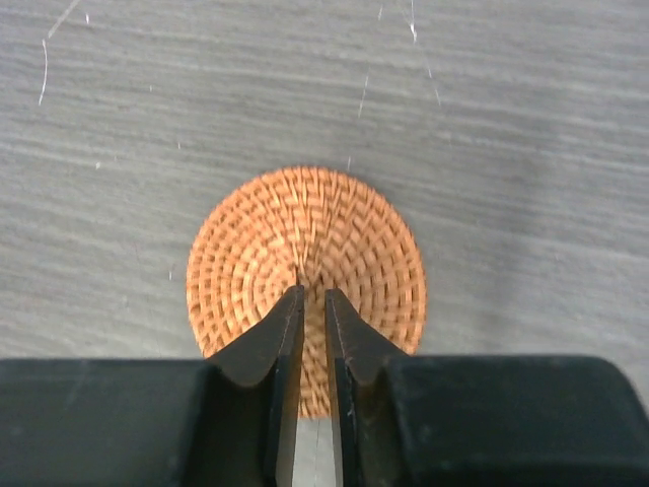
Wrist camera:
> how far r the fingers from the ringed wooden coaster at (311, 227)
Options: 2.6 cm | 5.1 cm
2.6 cm
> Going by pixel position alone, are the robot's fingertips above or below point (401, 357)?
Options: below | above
above
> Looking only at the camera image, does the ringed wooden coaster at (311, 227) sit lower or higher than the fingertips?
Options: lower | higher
higher
